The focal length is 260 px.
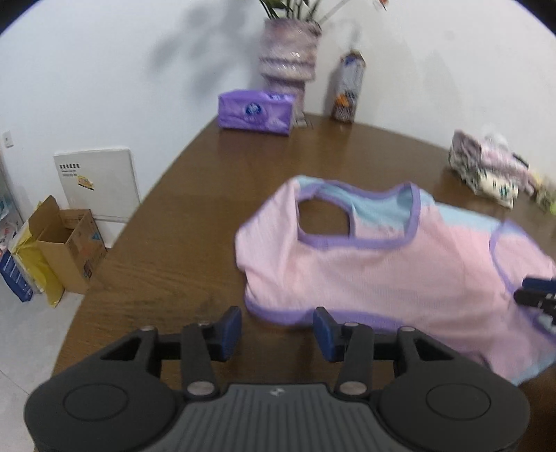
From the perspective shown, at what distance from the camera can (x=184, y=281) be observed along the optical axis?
195 mm

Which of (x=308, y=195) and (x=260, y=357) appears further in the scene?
(x=308, y=195)

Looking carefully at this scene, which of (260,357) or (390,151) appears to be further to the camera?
(390,151)

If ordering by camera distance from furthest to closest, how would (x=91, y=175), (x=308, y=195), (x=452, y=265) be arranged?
(x=91, y=175), (x=308, y=195), (x=452, y=265)

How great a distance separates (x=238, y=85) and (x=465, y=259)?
64.1 cm

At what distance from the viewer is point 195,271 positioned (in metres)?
0.204

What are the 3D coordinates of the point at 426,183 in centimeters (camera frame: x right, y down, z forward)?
(26.0, -11.9, 38.9)

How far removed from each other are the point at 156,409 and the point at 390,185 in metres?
0.390

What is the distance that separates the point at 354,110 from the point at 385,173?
27.6 centimetres

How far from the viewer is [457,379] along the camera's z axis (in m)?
0.054

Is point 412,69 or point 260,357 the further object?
point 412,69

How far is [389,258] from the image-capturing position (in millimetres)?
232

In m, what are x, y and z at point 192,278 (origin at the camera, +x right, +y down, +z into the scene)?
(-0.069, 0.021, 0.199)

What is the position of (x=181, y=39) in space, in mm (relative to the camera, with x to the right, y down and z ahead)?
(-253, -560, 472)

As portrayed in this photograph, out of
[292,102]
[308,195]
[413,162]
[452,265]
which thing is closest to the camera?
[452,265]

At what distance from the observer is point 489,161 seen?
0.361m

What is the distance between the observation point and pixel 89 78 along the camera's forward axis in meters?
0.510

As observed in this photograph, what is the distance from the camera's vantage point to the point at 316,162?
0.370 metres

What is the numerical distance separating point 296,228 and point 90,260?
1.071 metres

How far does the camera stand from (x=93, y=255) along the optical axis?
0.926 metres

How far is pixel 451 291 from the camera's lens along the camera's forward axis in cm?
20.1

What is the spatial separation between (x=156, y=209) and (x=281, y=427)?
0.261m

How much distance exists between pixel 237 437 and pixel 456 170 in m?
0.640
